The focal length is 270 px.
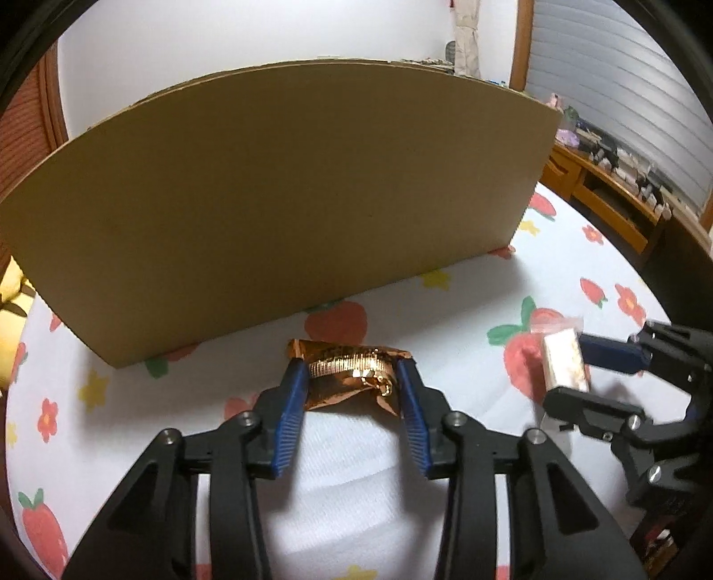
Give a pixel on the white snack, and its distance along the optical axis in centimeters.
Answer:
[564, 361], 10.5 centimeters

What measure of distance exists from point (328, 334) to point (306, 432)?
5.3 centimetres

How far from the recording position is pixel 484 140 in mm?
105

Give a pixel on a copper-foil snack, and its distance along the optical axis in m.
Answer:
[351, 373], 0.110 m

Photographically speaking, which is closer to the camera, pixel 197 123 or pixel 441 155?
pixel 197 123

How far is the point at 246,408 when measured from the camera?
114 mm

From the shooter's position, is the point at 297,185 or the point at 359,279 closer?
the point at 297,185

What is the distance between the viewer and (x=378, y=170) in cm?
9.9

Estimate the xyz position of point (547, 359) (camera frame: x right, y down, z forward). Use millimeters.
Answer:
(97, 32, 111)

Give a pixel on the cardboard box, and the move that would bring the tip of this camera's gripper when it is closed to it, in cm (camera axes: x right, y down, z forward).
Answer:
(276,191), offset (-2.7, -7.2, -4.1)

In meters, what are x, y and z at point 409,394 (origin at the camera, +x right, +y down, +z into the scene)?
(0.020, 0.035, 0.092)

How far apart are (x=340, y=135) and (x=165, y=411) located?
5.85 inches

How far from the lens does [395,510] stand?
8.7cm

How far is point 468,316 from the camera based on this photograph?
0.508 ft

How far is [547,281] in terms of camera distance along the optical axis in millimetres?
178

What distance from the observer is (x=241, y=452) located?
61 millimetres

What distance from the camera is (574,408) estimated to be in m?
0.085

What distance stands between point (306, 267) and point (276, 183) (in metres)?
0.047

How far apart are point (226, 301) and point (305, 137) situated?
3.22 inches

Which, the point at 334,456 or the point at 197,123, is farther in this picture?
the point at 334,456
